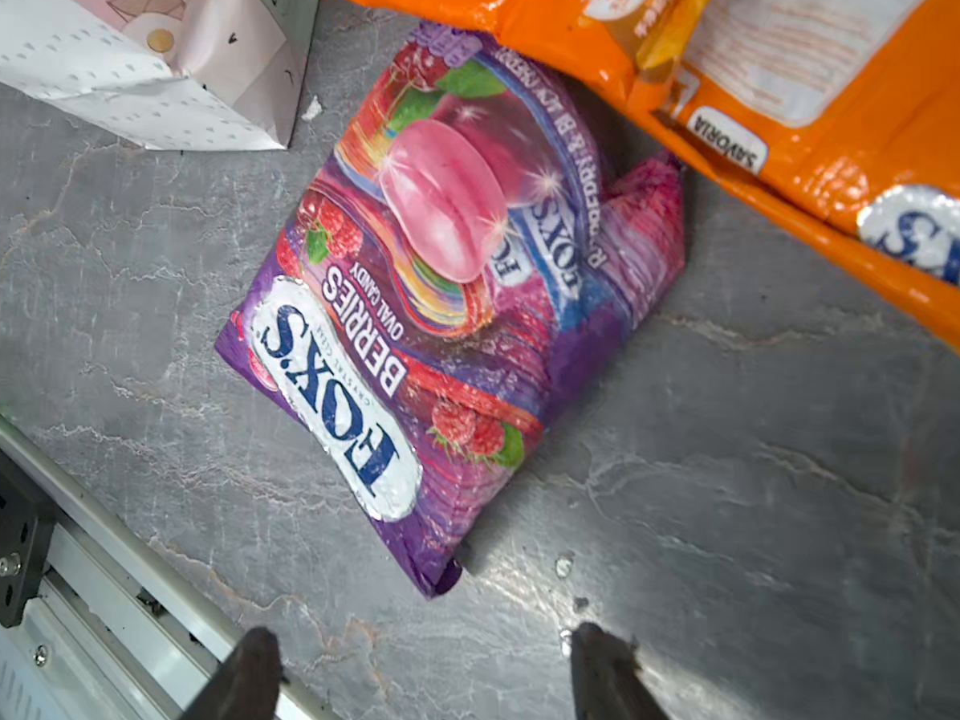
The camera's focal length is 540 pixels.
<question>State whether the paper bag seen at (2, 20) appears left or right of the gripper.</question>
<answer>left</answer>
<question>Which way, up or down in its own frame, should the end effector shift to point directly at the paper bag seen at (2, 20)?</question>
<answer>up</answer>
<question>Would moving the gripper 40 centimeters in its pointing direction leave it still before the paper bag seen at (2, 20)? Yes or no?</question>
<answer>no</answer>
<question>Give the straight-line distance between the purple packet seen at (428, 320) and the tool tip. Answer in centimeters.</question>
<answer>approximately 8.5 centimeters</answer>
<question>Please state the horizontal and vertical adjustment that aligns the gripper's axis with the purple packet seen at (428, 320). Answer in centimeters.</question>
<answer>0.4 centimeters right / 2.4 centimeters up</answer>
